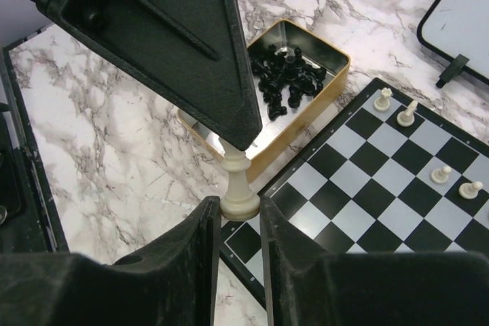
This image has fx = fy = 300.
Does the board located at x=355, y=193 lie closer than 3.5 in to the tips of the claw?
No
